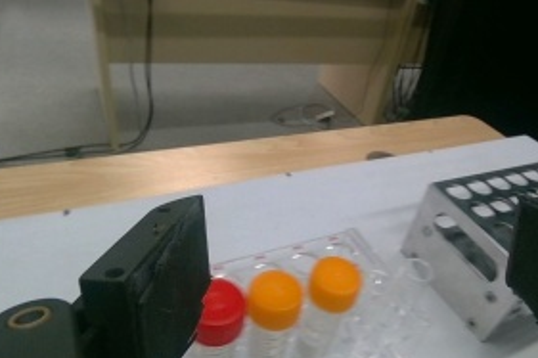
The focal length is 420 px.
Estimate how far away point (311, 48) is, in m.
1.63
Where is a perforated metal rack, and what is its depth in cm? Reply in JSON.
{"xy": [460, 230], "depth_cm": 32.3}
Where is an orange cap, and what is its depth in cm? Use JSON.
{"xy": [337, 282], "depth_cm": 16.0}
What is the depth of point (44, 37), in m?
2.27
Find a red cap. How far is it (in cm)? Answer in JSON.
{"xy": [219, 324], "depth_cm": 13.1}
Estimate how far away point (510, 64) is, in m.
1.26
